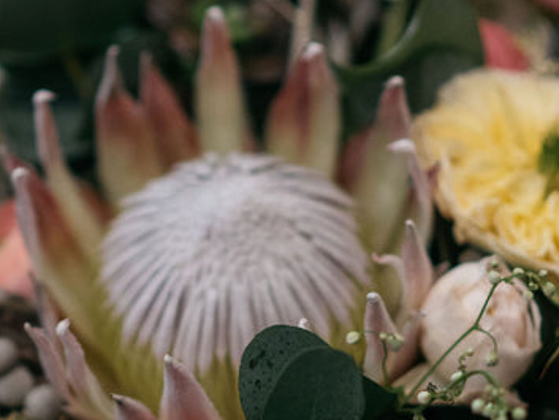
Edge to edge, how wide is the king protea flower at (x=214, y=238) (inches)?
Best guess: 5.2 in.

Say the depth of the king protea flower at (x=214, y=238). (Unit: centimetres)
Estimated at 63.9 cm.

